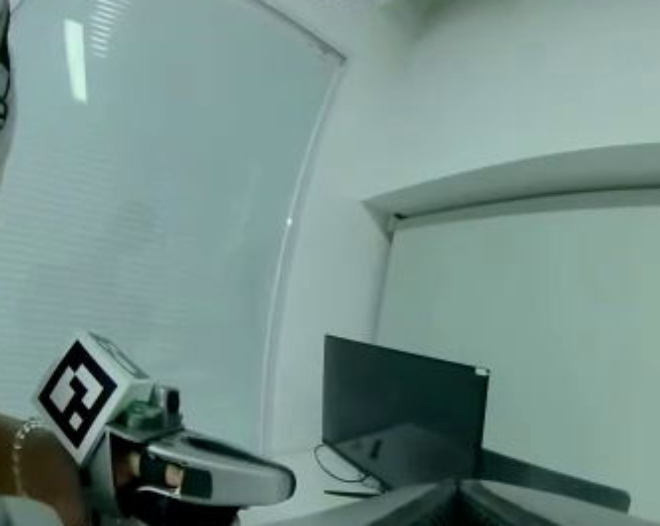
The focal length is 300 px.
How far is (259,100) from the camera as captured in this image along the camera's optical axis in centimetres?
117.8

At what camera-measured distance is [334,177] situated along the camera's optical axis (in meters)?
1.297

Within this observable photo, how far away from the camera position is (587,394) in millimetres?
520

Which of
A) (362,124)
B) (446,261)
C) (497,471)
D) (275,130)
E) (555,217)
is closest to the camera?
(497,471)

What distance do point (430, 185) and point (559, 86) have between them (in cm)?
55.0

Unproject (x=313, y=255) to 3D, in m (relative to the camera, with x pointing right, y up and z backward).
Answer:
(-0.066, 0.031, -1.237)

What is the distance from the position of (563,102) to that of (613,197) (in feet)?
1.079

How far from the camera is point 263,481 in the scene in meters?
0.189

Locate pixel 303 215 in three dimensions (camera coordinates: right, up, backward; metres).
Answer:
(-0.104, 0.182, -1.229)

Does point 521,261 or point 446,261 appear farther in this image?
point 446,261

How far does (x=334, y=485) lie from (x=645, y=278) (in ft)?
3.666

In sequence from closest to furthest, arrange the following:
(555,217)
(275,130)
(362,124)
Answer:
(555,217) → (275,130) → (362,124)

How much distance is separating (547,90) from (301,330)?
47.38 inches

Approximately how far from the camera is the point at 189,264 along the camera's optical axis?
1.048 metres

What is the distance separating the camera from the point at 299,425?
114.5 cm

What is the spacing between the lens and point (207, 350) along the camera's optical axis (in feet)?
3.440

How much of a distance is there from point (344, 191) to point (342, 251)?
251 millimetres

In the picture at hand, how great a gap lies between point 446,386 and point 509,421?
40.4 centimetres

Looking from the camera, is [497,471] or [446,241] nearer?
[497,471]

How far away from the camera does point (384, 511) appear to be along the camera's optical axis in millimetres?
70

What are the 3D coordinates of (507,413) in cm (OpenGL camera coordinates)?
(49.9, -44.2, -69.5)

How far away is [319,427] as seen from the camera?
1.178 meters

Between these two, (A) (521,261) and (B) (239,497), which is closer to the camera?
(B) (239,497)
